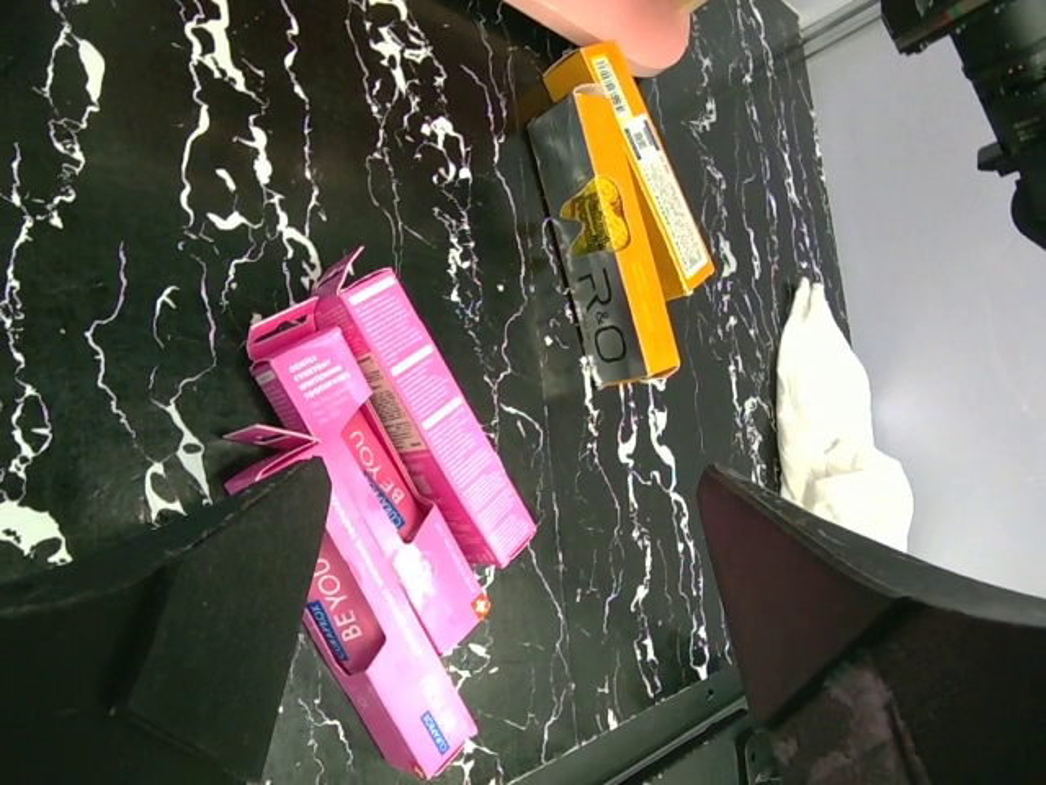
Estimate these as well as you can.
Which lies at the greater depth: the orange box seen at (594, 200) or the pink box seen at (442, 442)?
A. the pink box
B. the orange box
B.
